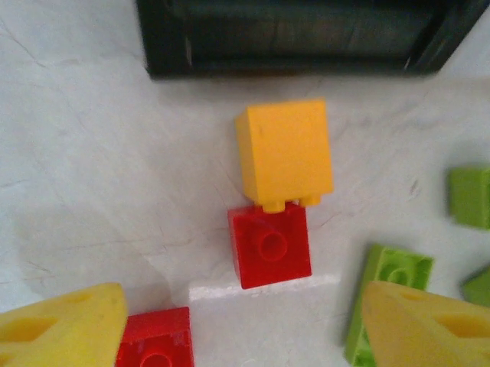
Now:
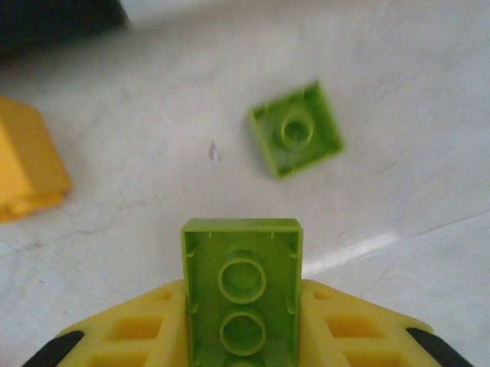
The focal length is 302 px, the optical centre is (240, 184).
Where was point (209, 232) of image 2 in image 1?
moved
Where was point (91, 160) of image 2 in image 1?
hidden
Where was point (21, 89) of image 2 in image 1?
[289, 89]
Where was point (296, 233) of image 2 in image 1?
moved
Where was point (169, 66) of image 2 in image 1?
[405, 108]
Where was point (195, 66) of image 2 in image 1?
[423, 114]
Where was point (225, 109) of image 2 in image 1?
[432, 156]
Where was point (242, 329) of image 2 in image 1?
out of view
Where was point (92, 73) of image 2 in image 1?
[347, 94]
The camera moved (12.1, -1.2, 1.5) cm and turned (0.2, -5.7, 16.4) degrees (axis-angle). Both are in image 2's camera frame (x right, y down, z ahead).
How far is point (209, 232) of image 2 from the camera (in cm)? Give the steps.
In image 1: it moved, so can't triangulate
Depth ≈ 7.9 cm
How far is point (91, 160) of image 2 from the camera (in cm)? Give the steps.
In image 1: hidden, so can't triangulate
Depth ≈ 13.5 cm
